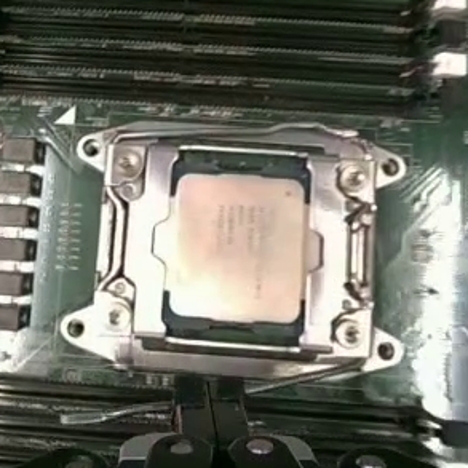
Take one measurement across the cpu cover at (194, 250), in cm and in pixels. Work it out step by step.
Actual size ≈ 8.3 cm
Opposite edges: (98, 248), (374, 255)
Apparent size = √((374 − 98)² + (255 − 248)²) = 276 px
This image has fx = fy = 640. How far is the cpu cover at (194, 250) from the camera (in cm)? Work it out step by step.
Depth = focal length × actual size / apparent size = 640 × 8.3 / 276 = 19.2 cm
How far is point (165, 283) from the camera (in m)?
0.190
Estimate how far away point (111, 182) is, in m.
0.196
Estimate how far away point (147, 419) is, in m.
0.183
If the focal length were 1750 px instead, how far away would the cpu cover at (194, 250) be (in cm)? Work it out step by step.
Depth = focal length × actual size / apparent size = 1750 × 8.3 / 276 = 52.6 cm
